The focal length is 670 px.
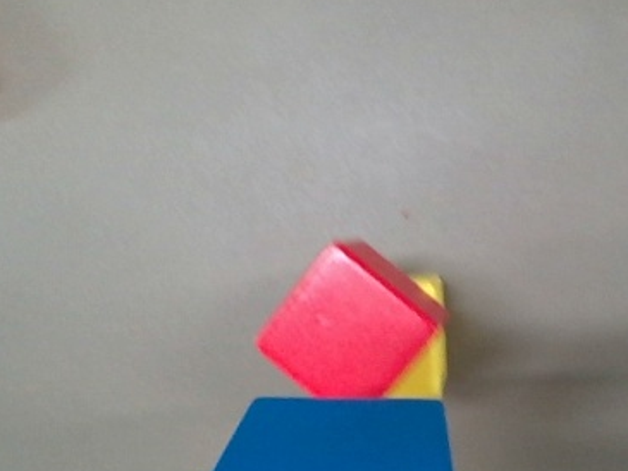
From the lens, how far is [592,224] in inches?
11.87

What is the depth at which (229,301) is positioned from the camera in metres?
0.347

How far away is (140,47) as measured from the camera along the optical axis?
357mm

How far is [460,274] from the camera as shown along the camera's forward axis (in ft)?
1.040

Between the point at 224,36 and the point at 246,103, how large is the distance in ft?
0.117

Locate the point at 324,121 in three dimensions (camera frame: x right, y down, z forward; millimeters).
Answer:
(6, -56, 334)

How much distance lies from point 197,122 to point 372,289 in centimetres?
17.2

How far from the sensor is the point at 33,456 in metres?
0.377

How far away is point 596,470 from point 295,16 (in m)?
0.266

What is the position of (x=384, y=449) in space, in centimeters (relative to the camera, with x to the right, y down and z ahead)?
(1.5, 4.6, 14.0)

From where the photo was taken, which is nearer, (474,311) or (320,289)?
(320,289)

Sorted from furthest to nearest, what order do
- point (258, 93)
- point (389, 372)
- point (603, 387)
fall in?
point (258, 93), point (603, 387), point (389, 372)

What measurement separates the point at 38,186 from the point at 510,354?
10.30 inches

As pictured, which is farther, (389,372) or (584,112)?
(584,112)

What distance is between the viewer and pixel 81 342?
36.8 centimetres

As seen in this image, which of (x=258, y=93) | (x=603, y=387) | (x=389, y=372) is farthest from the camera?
(x=258, y=93)

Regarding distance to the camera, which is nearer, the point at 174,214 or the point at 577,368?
the point at 577,368

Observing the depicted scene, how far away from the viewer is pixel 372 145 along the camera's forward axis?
0.328 m

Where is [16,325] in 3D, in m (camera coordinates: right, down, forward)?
(-0.161, 0.050, 0.378)

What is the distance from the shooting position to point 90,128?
1.197 feet

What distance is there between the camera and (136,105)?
0.358m

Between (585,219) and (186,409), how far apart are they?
0.736 ft

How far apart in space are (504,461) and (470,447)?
18 millimetres
